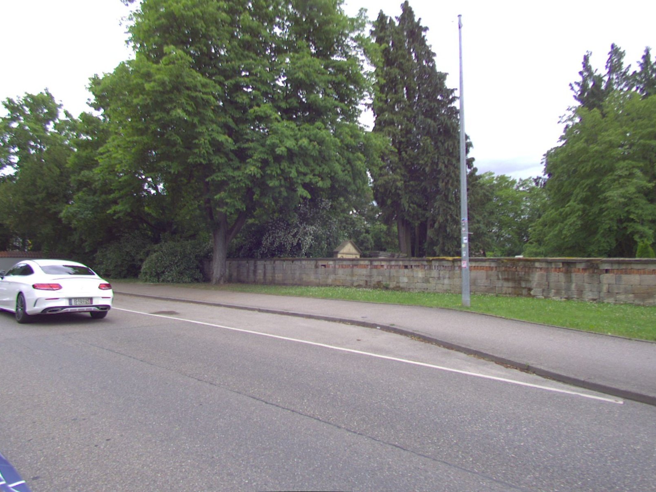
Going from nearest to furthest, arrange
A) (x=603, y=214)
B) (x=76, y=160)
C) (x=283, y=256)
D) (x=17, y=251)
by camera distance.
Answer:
(x=283, y=256) < (x=76, y=160) < (x=603, y=214) < (x=17, y=251)

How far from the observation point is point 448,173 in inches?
1036

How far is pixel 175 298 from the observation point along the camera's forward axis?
15517mm

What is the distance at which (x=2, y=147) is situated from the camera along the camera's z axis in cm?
3385

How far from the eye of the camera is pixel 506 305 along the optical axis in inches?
484

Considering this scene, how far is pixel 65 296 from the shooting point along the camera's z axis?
777cm

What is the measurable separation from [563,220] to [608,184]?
5189 mm

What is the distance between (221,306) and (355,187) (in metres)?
9.17

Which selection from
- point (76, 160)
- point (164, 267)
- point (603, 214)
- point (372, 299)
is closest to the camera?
point (372, 299)

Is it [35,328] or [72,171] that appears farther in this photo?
[72,171]

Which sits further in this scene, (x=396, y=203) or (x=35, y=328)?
(x=396, y=203)

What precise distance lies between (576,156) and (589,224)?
589cm

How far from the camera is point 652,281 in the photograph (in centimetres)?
1188

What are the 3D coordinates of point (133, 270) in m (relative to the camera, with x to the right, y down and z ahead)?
(-13.38, 1.65, 27.47)

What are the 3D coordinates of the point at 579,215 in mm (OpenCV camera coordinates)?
(17164, -2068, 28869)

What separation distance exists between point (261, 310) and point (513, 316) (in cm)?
677

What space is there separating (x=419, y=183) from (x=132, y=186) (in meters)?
17.4

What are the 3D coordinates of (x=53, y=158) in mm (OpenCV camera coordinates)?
(-19314, -6011, 27885)

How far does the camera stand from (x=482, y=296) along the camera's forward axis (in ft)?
47.4

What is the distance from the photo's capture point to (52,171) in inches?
1132

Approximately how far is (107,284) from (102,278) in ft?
0.97

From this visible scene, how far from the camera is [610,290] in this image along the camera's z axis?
40.8 ft

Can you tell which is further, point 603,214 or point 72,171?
point 603,214
